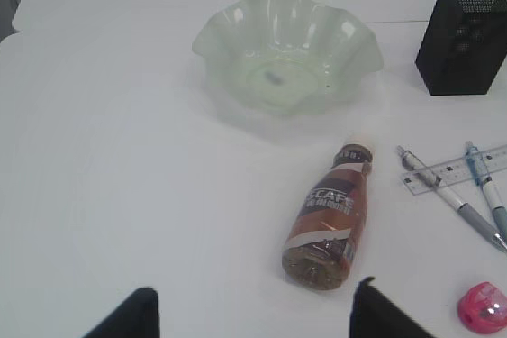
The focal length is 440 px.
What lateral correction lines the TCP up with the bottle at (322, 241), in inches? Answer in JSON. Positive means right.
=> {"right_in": 2.3}
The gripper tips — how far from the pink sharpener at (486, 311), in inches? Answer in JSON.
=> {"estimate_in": 12.4}
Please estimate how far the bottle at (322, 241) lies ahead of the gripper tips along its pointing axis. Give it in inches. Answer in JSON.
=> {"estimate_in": 8.6}
